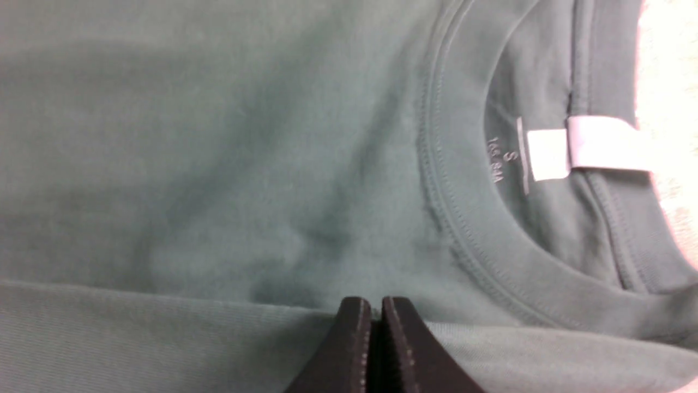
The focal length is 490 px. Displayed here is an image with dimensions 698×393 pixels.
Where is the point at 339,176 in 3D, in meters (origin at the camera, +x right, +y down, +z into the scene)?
(-0.008, -0.012, 0.198)

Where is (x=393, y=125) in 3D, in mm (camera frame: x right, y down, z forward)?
(14, -33, 204)

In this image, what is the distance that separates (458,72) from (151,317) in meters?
0.15

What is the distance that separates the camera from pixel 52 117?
187 millimetres

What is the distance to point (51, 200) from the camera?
0.18 meters

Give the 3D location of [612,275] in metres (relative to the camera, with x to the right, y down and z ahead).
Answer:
(0.105, 0.029, 0.207)

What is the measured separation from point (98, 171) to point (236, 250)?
59 millimetres

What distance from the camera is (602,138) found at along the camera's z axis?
0.696ft

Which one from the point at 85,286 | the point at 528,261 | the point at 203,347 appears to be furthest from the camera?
the point at 528,261

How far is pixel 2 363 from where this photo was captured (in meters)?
0.15

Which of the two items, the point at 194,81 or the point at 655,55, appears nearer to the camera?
the point at 194,81

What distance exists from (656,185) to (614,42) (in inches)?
2.59

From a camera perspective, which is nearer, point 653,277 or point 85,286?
point 85,286

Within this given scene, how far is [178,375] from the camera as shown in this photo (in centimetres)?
15.0

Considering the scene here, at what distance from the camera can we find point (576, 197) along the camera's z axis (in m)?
0.21

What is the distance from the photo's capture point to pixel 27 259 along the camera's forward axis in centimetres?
17.9

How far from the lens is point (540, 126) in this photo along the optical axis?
0.693 feet

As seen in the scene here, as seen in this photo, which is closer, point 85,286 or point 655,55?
point 85,286

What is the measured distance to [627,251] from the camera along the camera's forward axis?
0.21m

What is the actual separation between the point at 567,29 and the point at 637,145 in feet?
0.19

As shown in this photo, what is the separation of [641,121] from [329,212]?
0.469ft

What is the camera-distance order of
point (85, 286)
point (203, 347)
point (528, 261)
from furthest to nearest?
point (528, 261) > point (85, 286) > point (203, 347)

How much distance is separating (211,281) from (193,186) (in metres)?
0.04
